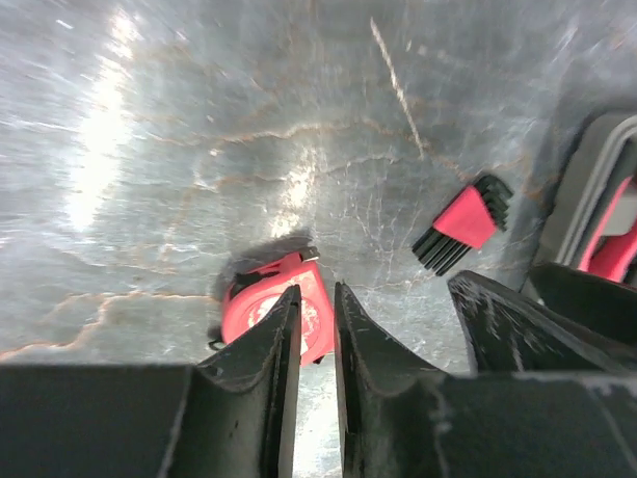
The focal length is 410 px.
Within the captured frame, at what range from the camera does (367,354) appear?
0.09 meters

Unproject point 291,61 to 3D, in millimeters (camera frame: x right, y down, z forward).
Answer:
(-11, -75, 172)

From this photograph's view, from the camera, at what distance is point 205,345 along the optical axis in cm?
22.8

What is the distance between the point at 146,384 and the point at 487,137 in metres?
0.21

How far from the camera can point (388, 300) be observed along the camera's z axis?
0.24m

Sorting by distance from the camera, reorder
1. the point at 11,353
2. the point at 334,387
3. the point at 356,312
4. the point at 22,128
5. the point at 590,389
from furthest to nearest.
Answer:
the point at 334,387
the point at 11,353
the point at 22,128
the point at 356,312
the point at 590,389

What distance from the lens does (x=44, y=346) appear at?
0.20 metres

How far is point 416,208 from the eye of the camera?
0.720 feet

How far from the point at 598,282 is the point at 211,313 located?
19.3 centimetres

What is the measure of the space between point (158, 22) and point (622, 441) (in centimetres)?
17.9

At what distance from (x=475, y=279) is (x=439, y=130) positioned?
2.98 inches

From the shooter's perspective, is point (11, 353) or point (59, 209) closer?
point (59, 209)

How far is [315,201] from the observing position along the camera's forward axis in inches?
8.02

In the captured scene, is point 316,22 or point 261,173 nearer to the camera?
point 316,22

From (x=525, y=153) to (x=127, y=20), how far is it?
199mm

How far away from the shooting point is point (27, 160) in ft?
0.54

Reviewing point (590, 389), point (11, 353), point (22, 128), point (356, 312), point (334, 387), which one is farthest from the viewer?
point (334, 387)

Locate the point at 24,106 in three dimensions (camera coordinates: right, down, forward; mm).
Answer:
(-113, -51, 157)

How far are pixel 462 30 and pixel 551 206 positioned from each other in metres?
0.12

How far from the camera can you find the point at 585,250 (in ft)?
0.75

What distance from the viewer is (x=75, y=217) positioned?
0.18m

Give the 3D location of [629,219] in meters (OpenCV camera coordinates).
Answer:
(0.181, -0.011, 0.233)

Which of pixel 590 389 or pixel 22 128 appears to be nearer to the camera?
pixel 590 389
